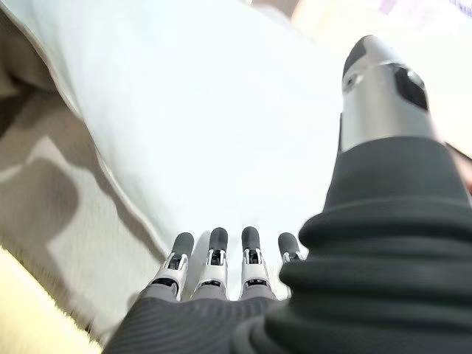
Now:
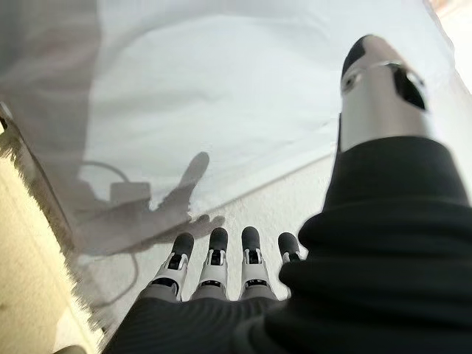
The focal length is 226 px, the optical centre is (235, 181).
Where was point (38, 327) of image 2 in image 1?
out of view
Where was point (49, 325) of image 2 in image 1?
out of view
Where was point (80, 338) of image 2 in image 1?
out of view
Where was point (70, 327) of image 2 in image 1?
out of view
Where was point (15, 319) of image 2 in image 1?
out of view
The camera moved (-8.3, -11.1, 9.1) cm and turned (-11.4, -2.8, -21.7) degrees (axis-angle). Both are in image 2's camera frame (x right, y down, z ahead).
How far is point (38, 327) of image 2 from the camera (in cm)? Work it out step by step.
Same point in image 1: out of view, so can't triangulate
Depth: about 40.2 cm
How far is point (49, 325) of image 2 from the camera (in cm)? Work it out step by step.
Same point in image 1: out of view, so can't triangulate
Depth: about 40.9 cm
